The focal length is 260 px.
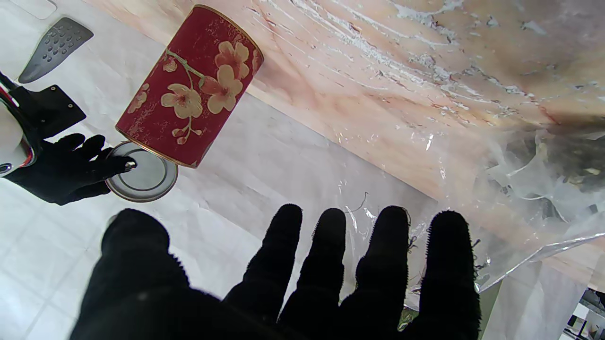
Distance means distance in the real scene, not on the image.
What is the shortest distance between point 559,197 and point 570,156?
0.095ft

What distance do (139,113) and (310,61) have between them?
18.8 centimetres

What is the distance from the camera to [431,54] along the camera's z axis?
183 mm

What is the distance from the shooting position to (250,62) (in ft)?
1.043

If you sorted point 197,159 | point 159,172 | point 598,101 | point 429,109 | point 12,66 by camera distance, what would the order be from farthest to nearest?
point 12,66, point 159,172, point 197,159, point 429,109, point 598,101

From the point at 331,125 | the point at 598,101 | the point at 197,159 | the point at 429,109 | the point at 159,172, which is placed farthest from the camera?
the point at 331,125

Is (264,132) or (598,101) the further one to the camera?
(264,132)

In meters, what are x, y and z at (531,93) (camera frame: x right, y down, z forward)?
(0.150, -0.054, 0.166)

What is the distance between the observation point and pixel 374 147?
43.7 cm

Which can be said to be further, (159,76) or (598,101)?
(159,76)

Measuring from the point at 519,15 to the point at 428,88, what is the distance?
93 mm

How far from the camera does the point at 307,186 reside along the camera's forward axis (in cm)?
53.0

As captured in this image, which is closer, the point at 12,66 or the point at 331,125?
the point at 331,125

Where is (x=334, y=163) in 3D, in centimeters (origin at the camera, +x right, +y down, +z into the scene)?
(6.9, -2.9, 54.6)

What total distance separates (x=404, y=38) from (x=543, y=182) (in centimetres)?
14.0

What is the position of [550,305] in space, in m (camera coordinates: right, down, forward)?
(0.523, 0.270, 0.532)

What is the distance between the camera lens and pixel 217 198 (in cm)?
50.7

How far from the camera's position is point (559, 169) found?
0.168 meters

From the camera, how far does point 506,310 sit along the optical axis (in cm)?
52.1

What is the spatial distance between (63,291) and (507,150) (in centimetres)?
69.1

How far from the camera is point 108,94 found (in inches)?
20.54

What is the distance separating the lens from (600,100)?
14.4cm

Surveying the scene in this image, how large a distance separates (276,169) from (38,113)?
353 mm
